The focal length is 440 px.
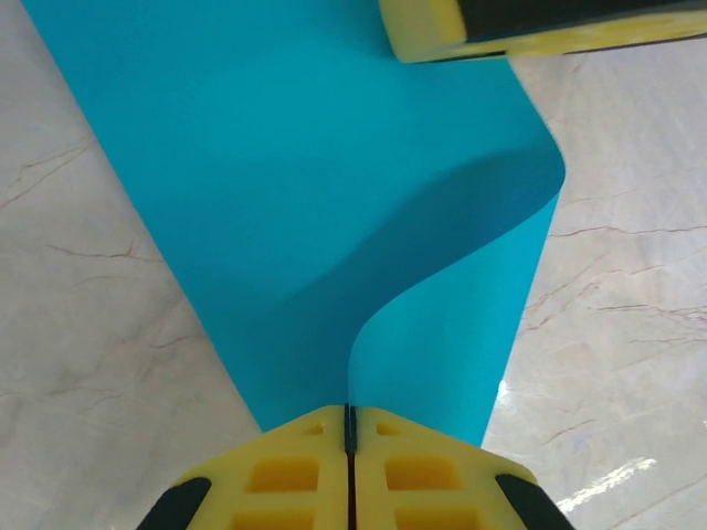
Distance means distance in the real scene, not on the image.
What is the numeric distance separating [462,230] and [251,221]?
54 millimetres

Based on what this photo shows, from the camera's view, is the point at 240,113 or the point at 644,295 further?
the point at 644,295

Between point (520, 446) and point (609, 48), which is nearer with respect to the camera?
point (609, 48)

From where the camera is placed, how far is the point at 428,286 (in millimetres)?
112

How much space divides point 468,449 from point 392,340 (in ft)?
0.140

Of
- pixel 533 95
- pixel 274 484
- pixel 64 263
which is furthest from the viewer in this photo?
pixel 533 95

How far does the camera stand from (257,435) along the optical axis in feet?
0.351

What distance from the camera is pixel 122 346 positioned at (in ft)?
0.322

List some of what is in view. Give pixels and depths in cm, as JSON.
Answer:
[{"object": "paper", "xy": [331, 166], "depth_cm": 10.5}]

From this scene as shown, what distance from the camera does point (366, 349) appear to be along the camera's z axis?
0.357 ft

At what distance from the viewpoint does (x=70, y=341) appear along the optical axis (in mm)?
96

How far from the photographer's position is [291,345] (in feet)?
0.347

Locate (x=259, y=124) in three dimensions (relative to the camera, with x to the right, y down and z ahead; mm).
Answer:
(-20, -33, 100)

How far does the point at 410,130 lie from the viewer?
0.109 m

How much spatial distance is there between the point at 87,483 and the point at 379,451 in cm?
7.4

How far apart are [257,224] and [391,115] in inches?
1.68

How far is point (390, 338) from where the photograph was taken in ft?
0.360

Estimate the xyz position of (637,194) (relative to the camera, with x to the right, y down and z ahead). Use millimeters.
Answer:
(87, -21, 128)
